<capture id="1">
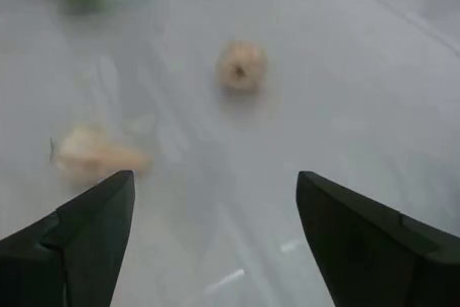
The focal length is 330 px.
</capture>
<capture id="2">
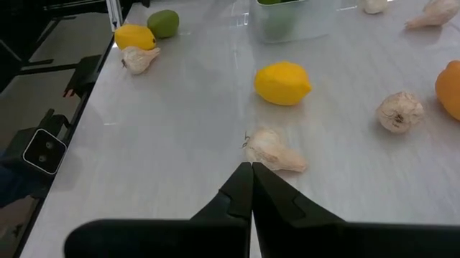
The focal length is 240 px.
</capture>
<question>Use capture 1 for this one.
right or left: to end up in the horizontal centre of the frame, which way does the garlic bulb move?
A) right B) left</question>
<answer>A</answer>
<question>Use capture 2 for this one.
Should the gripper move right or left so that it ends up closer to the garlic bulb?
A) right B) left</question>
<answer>B</answer>
